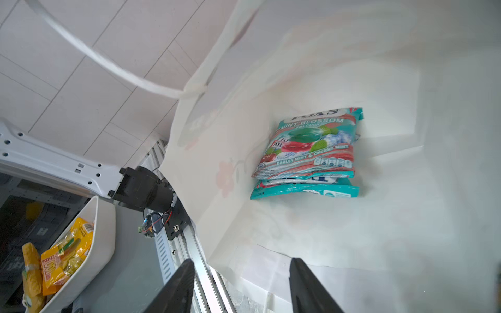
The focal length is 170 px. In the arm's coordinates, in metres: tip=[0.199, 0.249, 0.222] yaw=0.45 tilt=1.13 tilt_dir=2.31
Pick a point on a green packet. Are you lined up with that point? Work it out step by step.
Green packet: at (341, 189)
Spot straight below the gripper: (318, 282)
Offset right in the image ≈ 0.062 m
Offset up in the image ≈ 0.084 m
Image right, in the arm's axes = (cos(yaw), sin(yaw)) = (cos(0.45), sin(0.45)) = (0.900, 0.435)
Image up, in the arm's axes = (-sin(yaw), cos(yaw)) = (-0.435, 0.900)
Move = offset right × image right + offset up × image up = 0.062 × (0.900, 0.435) + 0.084 × (-0.435, 0.900) = (0.019, 0.103) m
Goal = tip + move = (0.199, 0.249) + (0.019, 0.103) = (0.218, 0.352) m
Distance to move = √(0.019² + 0.103²) = 0.105 m
Lined up (within 0.02 m)? 0.105 ≥ 0.02, so no
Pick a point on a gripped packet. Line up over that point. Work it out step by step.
Gripped packet: at (310, 147)
Spot straight below the gripper: (318, 282)
Offset right in the image ≈ 0.041 m (measured parallel to the ground, though from here the point appears left of the landing spot)
Offset up in the image ≈ 0.154 m
Image right, in the arm's axes = (cos(yaw), sin(yaw)) = (cos(0.45), sin(0.45)) = (0.900, 0.435)
Image up, in the arm's axes = (-sin(yaw), cos(yaw)) = (-0.435, 0.900)
Move = offset right × image right + offset up × image up = 0.041 × (0.900, 0.435) + 0.154 × (-0.435, 0.900) = (-0.030, 0.156) m
Goal = tip + move = (0.199, 0.249) + (-0.030, 0.156) = (0.169, 0.405) m
Distance to move = √((-0.030)² + 0.156²) = 0.159 m
Already lined up (within 0.02 m)? 0.159 ≥ 0.02, so no
